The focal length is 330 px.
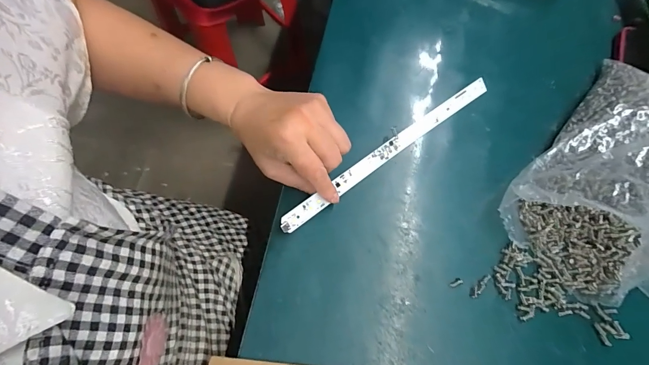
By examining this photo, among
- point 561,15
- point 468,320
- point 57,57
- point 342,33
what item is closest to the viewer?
point 57,57

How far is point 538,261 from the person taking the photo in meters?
0.327

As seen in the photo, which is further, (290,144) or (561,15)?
(561,15)

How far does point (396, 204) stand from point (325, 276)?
0.341 ft

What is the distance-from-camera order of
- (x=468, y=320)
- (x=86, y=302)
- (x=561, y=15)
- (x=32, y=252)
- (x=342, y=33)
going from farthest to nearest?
(x=561, y=15)
(x=342, y=33)
(x=468, y=320)
(x=86, y=302)
(x=32, y=252)

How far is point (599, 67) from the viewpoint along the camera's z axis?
1.353ft

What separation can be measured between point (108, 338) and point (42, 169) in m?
0.105

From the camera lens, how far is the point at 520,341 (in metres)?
0.306

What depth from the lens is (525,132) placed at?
0.382 meters

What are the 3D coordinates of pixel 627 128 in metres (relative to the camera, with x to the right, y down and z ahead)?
(0.299, -0.054, 0.325)

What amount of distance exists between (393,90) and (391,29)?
0.095m

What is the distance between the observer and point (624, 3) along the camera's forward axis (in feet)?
1.483

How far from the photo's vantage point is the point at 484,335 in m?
0.306

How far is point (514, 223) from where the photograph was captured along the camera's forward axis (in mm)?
327

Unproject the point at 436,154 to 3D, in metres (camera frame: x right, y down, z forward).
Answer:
(0.124, -0.031, 0.365)

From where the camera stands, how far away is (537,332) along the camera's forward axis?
1.013ft

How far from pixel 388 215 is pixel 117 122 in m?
1.215

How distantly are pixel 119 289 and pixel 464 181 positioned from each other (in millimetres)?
327

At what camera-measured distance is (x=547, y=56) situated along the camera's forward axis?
1.394 feet

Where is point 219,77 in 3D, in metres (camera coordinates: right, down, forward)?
(-0.102, -0.102, 0.322)

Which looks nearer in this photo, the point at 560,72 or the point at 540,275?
the point at 540,275

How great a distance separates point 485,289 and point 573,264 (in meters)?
0.093

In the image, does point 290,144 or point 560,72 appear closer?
point 290,144
